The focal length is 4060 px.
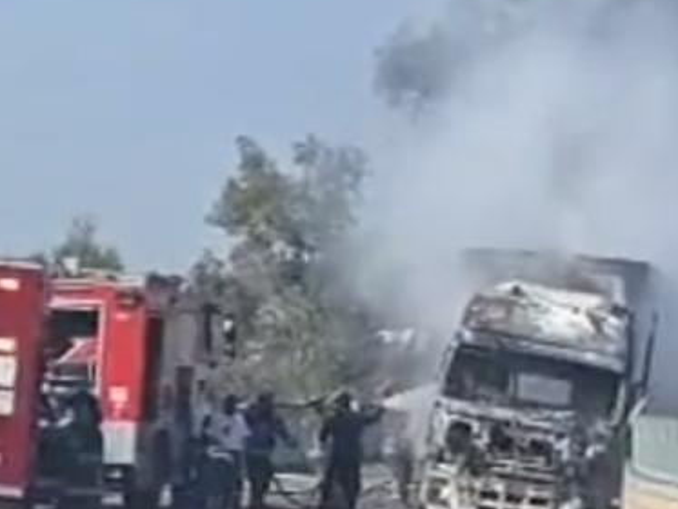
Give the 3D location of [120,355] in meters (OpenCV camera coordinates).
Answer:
(-2.56, 1.18, 47.71)

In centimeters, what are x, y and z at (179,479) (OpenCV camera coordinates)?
(-200, 280, 5077)

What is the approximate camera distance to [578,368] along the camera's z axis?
50288 millimetres

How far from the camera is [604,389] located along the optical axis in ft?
164

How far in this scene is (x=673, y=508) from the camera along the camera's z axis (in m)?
35.3

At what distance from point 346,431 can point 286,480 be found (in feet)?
36.9

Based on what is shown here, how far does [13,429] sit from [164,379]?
14.7 metres

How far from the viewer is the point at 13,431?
34.2 metres

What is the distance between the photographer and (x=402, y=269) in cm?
6268

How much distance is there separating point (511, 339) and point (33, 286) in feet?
53.4

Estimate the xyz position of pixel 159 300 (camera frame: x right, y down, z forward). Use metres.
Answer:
(-2.13, 0.55, 48.28)

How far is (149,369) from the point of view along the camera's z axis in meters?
47.8

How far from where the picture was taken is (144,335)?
1878 inches

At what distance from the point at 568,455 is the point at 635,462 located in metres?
7.89

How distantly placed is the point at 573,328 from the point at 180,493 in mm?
5330

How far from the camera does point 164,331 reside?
48.7 m

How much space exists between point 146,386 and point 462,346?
4.40m

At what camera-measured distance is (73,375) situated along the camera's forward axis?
46.6 m
